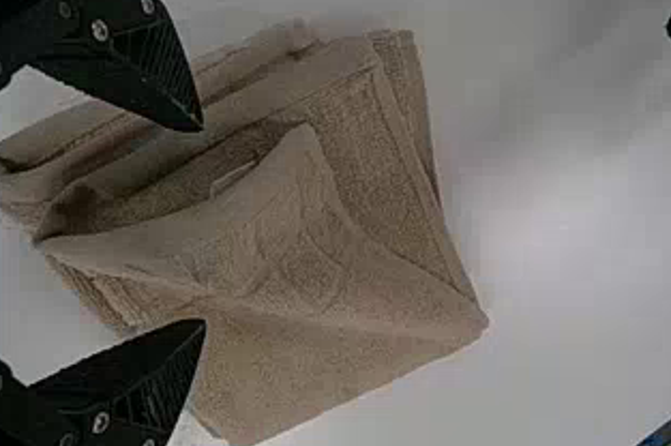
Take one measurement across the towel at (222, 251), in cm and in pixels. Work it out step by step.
True size ≈ 20.1 cm
Opposite edges: (91, 305), (434, 166)
Apparent size = √((434 - 91)² + (305 - 166)²) = 370 px
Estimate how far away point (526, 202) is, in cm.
32.3
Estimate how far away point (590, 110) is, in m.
0.319
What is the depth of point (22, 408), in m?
0.104
